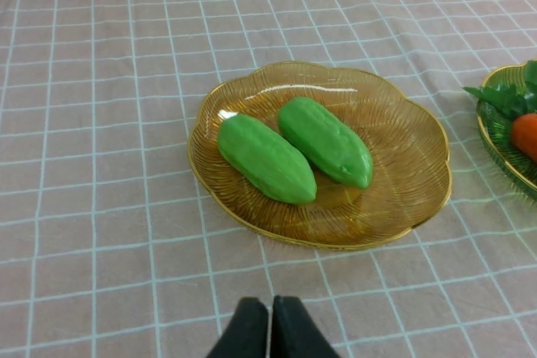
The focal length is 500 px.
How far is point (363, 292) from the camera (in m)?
0.42
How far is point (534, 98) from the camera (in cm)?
57.0
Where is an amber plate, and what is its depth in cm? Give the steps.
Position in the image: (355, 219)
Edge pixels: (189, 138), (450, 173)
Size in pixels = √((450 - 189)² + (173 - 138)²) = 263 px
Physical size ≈ 24.6 cm
Depth = focal length × physical size / size in pixels = 500 × 24.6 / 263 = 46.8 cm
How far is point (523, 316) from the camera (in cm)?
41.2
